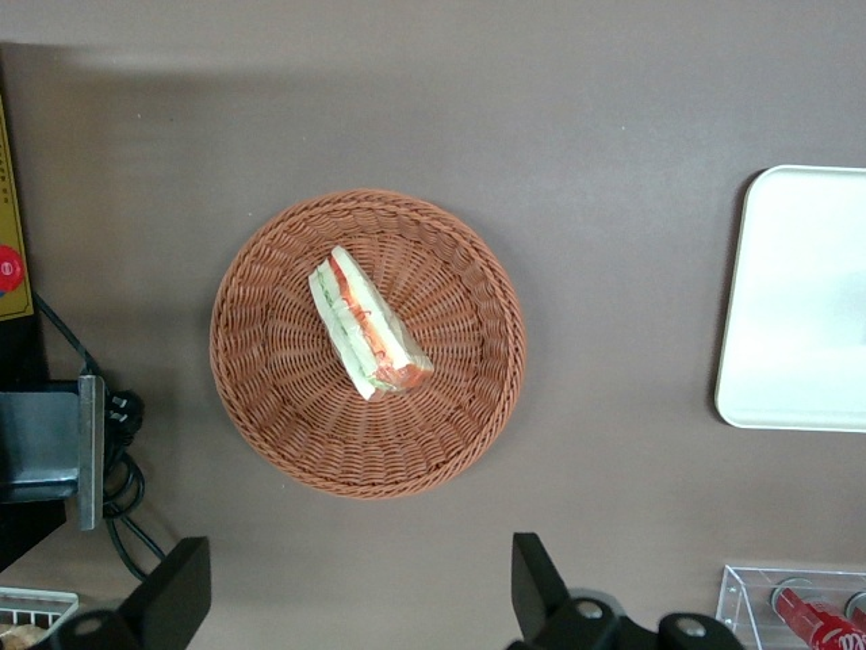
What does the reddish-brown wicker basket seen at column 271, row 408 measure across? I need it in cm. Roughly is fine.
29 centimeters

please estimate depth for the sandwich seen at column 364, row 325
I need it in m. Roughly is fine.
0.43 meters

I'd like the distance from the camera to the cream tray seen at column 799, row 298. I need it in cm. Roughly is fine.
53 centimeters

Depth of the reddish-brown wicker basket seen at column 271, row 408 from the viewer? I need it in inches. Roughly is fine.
21 inches

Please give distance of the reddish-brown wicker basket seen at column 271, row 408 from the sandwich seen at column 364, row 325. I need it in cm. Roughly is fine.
17 centimeters

